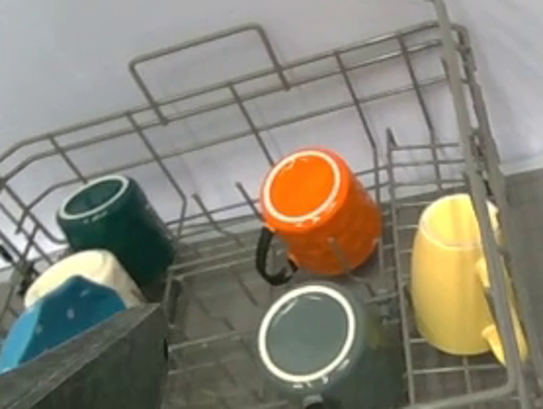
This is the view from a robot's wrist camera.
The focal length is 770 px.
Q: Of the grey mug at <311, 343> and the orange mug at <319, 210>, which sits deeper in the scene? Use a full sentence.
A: Between the grey mug at <311, 343> and the orange mug at <319, 210>, the greater distance from the camera belongs to the orange mug.
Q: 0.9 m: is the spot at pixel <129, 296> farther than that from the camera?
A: No.
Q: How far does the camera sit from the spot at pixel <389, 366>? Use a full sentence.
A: The z-distance from the camera to the spot at pixel <389, 366> is 54.0 cm.
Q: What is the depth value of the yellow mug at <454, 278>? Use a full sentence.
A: Looking through the camera, the yellow mug at <454, 278> is about 51.0 cm away.
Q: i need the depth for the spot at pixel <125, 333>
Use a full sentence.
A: The distance between the lens and the spot at pixel <125, 333> is 13.2 cm.
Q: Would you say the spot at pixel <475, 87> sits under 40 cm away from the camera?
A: No.
